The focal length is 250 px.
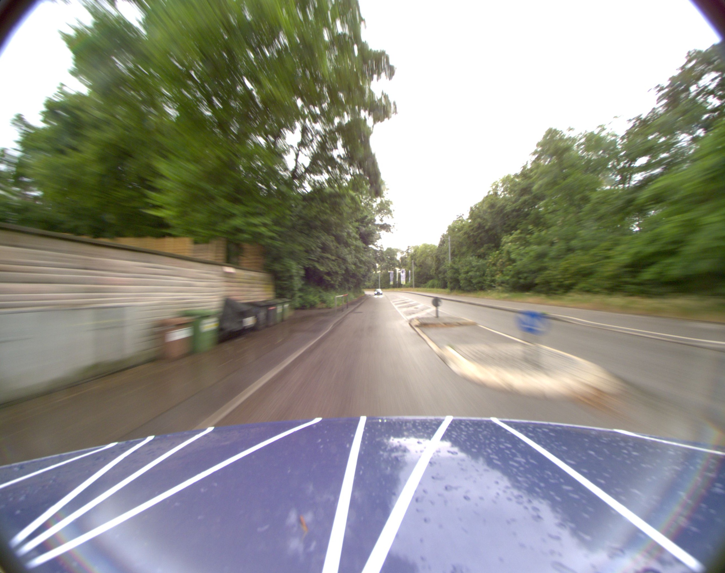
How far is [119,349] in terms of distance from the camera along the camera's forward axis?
4.74 metres

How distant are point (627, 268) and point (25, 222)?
3702 cm

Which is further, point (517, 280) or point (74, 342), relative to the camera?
point (517, 280)

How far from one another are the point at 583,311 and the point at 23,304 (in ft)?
59.8

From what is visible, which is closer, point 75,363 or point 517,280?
point 75,363

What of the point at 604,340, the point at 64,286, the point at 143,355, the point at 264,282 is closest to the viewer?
the point at 64,286

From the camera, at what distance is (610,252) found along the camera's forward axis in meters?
14.5

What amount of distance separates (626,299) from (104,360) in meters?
19.1

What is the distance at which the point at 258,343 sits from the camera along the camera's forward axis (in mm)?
7946

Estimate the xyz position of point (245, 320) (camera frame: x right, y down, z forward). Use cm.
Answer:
(-357, 95, 768)

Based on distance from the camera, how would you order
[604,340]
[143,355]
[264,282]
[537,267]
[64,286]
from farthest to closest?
[537,267] → [264,282] → [604,340] → [143,355] → [64,286]

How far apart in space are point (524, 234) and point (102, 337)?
31.5 metres

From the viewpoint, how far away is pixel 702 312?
28.0ft

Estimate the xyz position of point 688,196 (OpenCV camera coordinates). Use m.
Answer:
(12.04, -3.42, 9.44)

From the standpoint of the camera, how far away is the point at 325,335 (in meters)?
9.27

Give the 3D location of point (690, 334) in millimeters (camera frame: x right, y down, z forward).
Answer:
(9595, 1311, 7475)

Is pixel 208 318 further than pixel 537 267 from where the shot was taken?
No

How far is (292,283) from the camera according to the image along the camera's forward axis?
43.0 feet

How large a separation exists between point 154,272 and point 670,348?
12.3 metres

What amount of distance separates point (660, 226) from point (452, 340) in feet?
41.5

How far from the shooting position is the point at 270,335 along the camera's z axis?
9379mm

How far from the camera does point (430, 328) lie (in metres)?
9.65

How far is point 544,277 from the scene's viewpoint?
58.2 feet
